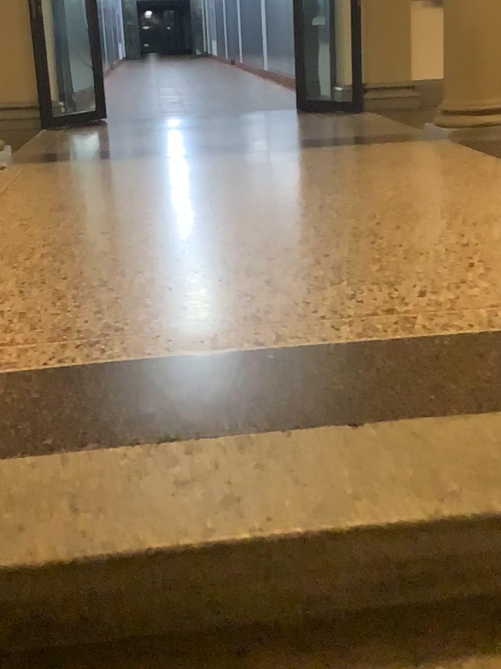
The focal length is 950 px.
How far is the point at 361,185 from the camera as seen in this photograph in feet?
13.6

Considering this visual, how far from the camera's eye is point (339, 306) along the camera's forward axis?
245cm

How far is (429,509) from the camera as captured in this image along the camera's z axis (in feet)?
4.77

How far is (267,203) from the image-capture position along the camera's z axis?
384cm

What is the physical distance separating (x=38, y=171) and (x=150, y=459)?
3.58 m

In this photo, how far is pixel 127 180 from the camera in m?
4.52

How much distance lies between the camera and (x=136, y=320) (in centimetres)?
242

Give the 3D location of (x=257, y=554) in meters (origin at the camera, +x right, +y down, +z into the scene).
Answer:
(0.01, 0.32, 1.44)

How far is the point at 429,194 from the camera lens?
3.88m

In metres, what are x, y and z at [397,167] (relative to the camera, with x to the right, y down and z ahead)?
(0.71, -0.81, 4.54)

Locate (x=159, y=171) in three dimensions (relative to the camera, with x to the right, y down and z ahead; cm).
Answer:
(-45, -81, 469)

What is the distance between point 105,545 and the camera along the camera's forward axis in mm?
1413

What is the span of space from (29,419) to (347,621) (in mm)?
739

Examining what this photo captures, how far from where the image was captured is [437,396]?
1858 mm

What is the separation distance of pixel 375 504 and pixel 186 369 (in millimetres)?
698
